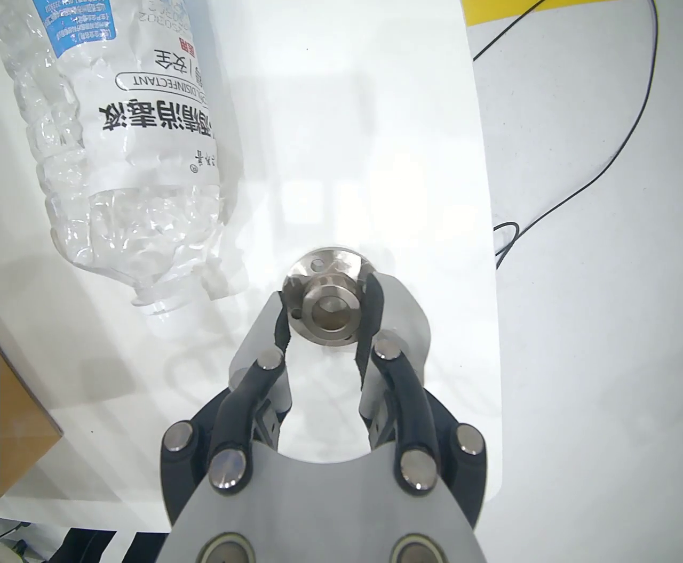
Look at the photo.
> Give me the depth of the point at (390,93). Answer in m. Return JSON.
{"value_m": 0.111}
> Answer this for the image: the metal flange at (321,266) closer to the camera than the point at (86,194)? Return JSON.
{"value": false}
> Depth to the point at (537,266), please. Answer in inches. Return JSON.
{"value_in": 29.2}
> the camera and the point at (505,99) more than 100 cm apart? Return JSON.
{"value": false}
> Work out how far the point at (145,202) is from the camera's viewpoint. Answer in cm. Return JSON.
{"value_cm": 8.7}
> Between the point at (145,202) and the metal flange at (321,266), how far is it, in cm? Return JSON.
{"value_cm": 7.7}
